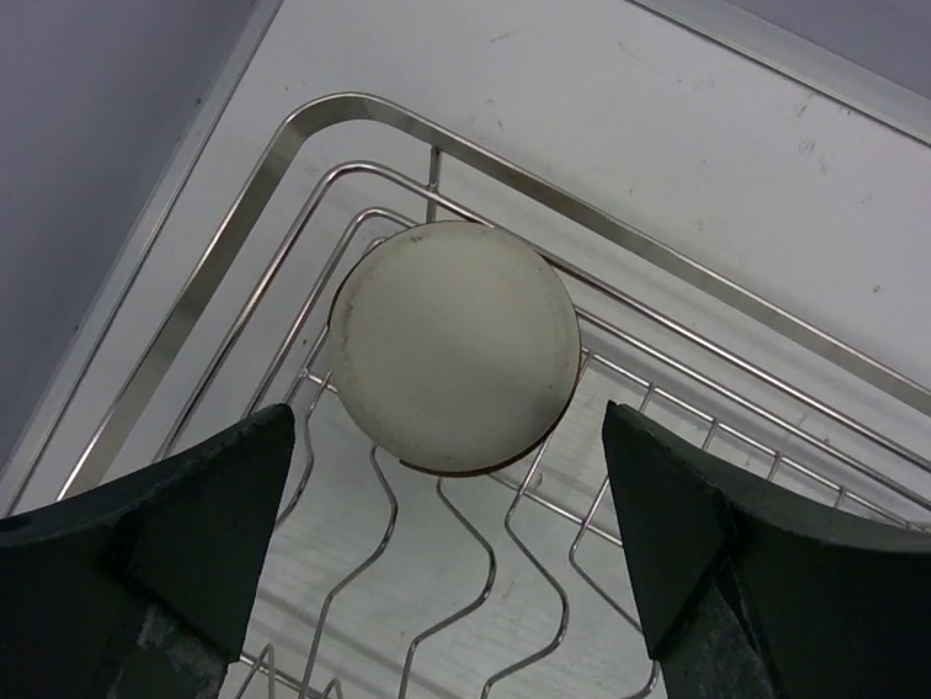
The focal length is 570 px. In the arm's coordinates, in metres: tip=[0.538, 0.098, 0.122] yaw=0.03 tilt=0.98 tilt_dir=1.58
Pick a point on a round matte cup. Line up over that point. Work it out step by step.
Round matte cup: pixel (456, 345)
Spot straight below the gripper: (443, 447)
Gap right in the image ≈ 0.004 m
Gap up in the image ≈ 0.025 m
Image right, in the arm's axes = (cos(yaw), sin(yaw)) = (cos(0.03), sin(0.03)) = (1.000, 0.030)
Image up, in the arm's axes = (-sin(yaw), cos(yaw)) = (-0.030, 1.000)
Move = gap right × image right + gap up × image up = 0.004 × (1.000, 0.030) + 0.025 × (-0.030, 1.000) = (0.003, 0.025) m
Target = tip + move = (0.538, 0.098) + (0.003, 0.025) = (0.541, 0.123) m
Distance to move = √(0.003² + 0.025²) = 0.025 m
Lined up before moving (within 0.02 m)? 0.025 ≥ 0.02, so no
